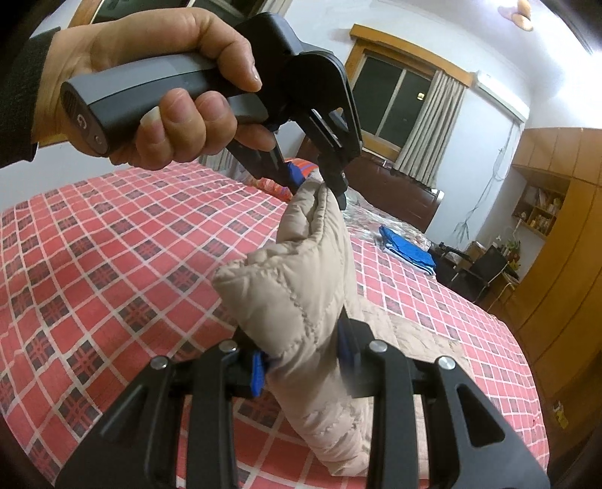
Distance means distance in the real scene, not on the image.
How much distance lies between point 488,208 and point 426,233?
0.970 m

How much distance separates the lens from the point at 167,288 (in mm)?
280

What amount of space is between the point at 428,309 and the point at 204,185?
0.700m

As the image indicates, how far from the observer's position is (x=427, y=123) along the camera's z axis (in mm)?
2044

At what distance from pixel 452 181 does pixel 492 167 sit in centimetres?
63.4

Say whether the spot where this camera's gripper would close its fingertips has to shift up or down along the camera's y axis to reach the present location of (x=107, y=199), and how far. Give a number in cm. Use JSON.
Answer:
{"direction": "up", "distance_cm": 14.6}

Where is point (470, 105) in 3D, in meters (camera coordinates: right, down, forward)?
(1.979, -1.676, 1.788)

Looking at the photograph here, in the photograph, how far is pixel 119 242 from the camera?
0.990 ft

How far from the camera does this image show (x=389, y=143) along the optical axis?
236.6 cm

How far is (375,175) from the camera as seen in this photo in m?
2.462

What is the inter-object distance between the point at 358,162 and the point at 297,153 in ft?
2.425

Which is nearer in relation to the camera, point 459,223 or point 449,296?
point 449,296

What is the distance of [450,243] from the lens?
2532 mm

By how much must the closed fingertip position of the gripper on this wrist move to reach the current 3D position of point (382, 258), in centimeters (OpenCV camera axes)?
(23.4, -0.3, 52.5)

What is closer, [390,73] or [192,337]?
[192,337]

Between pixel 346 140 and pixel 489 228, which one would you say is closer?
pixel 346 140

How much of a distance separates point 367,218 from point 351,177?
2.471ft

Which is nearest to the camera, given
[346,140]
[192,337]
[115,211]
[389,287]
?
[346,140]

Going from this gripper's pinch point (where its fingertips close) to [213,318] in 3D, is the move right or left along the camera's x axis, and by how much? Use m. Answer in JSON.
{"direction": "left", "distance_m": 0.116}

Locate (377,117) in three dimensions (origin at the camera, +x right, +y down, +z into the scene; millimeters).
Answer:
(892, -1546, 2356)

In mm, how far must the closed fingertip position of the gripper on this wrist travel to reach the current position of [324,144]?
128

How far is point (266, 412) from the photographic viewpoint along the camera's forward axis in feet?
0.644

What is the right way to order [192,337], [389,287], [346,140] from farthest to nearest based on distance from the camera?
[389,287] → [192,337] → [346,140]

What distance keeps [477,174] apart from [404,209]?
1.100m

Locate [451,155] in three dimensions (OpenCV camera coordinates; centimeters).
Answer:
(173.4, -106.5, 213.9)

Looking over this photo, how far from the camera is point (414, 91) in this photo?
2.068 metres

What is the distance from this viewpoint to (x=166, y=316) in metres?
0.243
